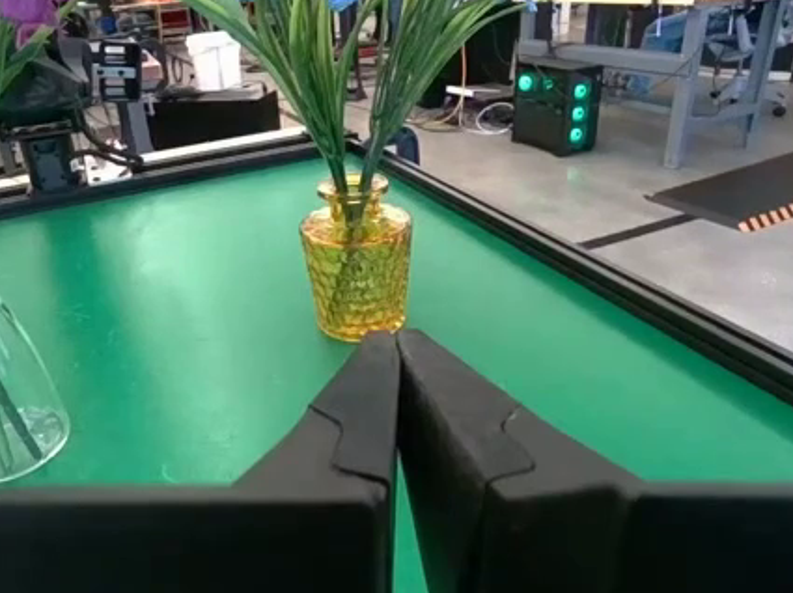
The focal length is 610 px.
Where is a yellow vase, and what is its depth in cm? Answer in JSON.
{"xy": [355, 234], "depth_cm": 37.5}
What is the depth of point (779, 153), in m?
3.021
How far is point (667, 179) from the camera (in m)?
2.813
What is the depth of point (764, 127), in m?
3.413
